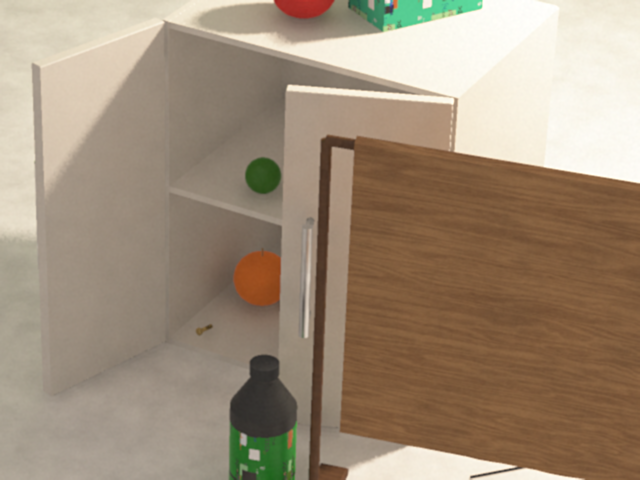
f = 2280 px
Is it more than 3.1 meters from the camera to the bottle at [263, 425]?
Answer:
No
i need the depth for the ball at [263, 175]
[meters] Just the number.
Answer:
2.45
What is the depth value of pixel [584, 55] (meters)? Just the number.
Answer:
3.28
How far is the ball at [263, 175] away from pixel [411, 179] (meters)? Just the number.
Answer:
0.40
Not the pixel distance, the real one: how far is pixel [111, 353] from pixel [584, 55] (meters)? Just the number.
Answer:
1.04
